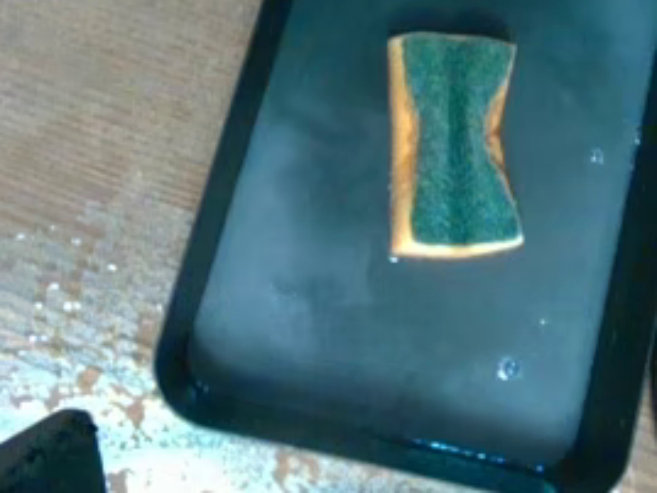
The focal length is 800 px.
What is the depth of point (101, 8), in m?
0.34
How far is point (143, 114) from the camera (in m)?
0.34
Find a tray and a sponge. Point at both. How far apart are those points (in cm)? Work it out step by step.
Tray: at (452, 371), depth ≈ 34.3 cm
Sponge: at (452, 207), depth ≈ 32.2 cm
Gap across the image ≈ 7.2 cm
Depth gap = 34.3 - 32.2 = 2.1 cm
Total distance = √(gap across the image² + depth gap²) = √(7.2² + 2.1²) = 7.5 cm
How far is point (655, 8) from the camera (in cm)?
38.5
